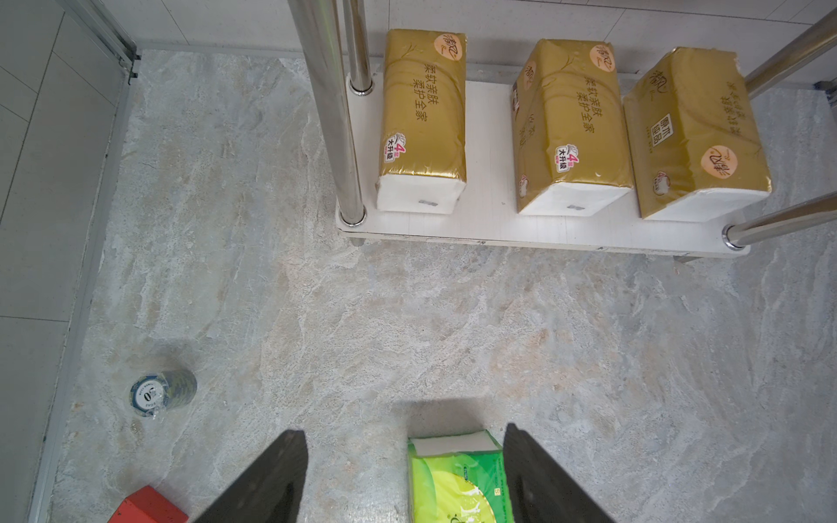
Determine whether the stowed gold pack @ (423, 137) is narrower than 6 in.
Yes

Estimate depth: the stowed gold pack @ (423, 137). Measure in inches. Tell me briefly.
Estimated at 10.2 in.

